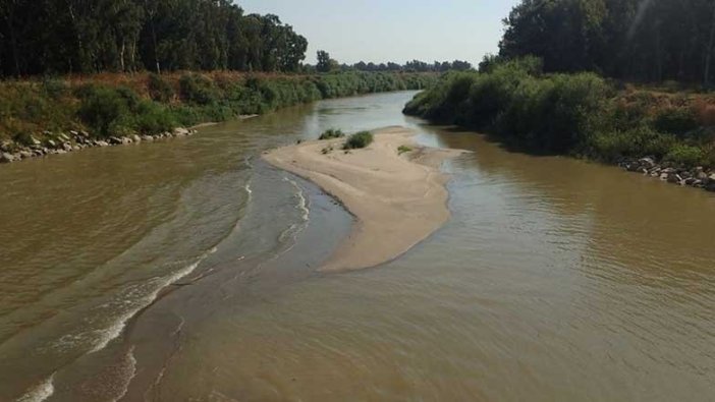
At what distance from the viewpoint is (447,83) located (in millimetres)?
63812

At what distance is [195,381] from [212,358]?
846 mm

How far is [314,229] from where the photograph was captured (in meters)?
19.7

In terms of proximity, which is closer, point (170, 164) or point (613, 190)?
point (613, 190)

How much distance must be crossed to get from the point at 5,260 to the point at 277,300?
8.06 m

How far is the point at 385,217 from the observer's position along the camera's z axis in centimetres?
2052

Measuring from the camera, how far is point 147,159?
35469 mm

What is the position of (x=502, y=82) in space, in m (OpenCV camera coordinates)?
(12.16, -9.90, 50.34)

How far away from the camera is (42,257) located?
1619 centimetres

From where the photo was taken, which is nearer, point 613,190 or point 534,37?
point 613,190

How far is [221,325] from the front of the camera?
1222cm

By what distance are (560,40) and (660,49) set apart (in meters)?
12.3

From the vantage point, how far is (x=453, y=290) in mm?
13938

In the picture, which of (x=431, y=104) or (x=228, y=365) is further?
(x=431, y=104)

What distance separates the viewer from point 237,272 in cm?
1539

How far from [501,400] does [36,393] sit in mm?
7317

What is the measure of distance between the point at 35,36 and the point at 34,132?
18064 millimetres

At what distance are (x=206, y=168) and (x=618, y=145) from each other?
2217 centimetres

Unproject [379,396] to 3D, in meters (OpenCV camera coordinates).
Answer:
(0.35, 3.09, 9.48)

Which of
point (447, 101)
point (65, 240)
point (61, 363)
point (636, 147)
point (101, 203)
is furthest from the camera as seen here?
point (447, 101)

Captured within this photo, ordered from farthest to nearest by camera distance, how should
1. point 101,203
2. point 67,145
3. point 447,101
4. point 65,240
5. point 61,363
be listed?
point 447,101, point 67,145, point 101,203, point 65,240, point 61,363

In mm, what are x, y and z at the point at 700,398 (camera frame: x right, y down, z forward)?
(5474, 3156, 9594)

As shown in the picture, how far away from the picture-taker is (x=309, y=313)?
12.8 meters
